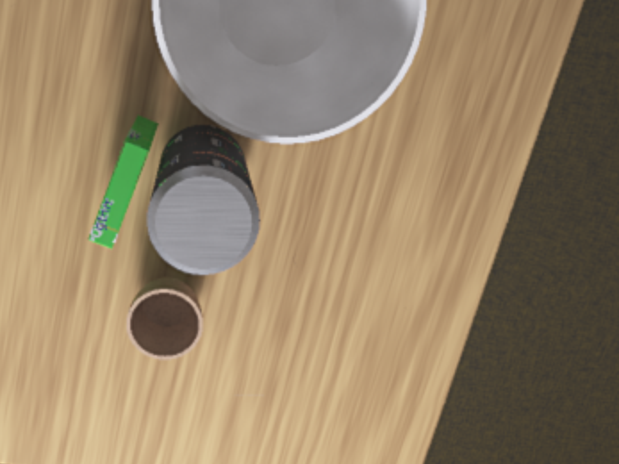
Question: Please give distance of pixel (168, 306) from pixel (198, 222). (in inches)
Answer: 6.3

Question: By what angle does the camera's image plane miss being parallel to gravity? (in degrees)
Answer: 72

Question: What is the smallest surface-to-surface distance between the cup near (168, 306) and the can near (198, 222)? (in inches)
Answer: 1.7

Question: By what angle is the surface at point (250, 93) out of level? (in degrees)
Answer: 55

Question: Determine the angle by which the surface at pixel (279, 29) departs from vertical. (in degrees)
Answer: 90

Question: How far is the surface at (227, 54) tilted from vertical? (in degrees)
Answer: 47

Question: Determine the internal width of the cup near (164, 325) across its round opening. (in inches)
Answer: 1.7

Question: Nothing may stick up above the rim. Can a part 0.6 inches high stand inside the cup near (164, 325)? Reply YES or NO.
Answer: YES

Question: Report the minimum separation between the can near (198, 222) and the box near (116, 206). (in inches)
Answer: 0.3

